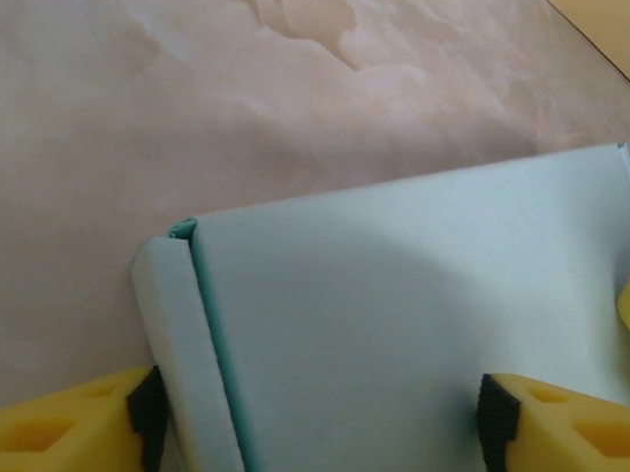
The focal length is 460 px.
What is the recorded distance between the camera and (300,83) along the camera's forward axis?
13.8 centimetres

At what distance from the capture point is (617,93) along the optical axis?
24.0 cm

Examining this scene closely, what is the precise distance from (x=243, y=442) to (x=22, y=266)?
0.060 metres

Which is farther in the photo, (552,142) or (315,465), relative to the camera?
(552,142)

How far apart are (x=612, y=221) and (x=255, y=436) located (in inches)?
4.84

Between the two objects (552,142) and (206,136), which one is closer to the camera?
(206,136)

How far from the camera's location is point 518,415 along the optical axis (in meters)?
0.076

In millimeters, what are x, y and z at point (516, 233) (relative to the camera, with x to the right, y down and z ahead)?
(51, -1, 113)

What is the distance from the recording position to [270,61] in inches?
5.30

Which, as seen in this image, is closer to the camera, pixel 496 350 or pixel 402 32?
pixel 496 350

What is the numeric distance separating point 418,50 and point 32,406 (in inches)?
6.30

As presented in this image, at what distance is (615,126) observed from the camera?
0.232m

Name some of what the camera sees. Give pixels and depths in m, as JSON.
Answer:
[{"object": "box", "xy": [420, 318], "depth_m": 0.093}]

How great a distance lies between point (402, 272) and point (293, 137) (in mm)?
59

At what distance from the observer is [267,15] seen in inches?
5.41

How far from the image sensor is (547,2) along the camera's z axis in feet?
0.730

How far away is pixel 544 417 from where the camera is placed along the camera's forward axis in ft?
0.231

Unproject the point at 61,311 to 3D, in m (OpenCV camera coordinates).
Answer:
(-0.054, 0.016, 0.096)
